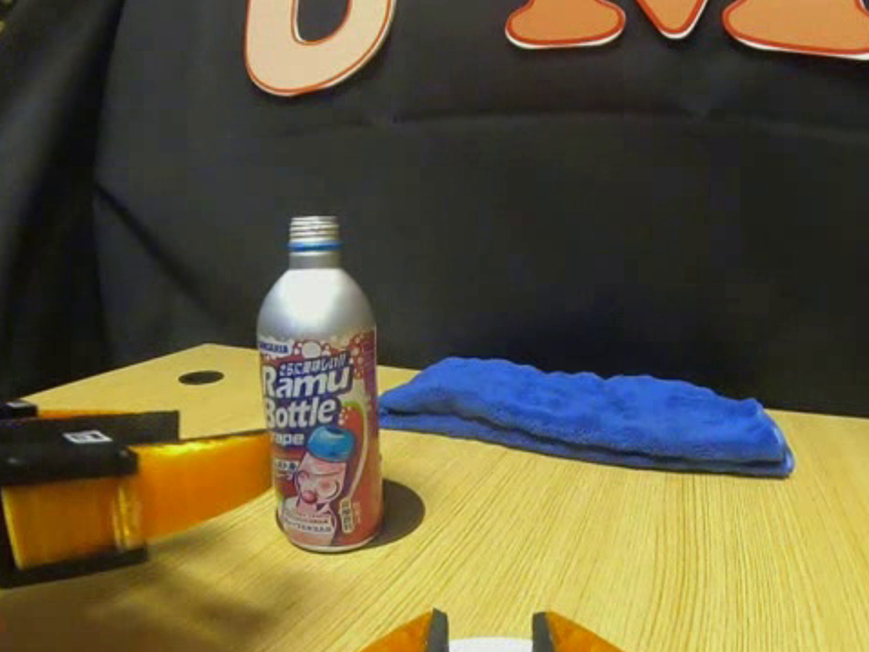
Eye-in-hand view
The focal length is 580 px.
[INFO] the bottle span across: 5.8 centimeters
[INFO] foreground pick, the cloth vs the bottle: The bottle
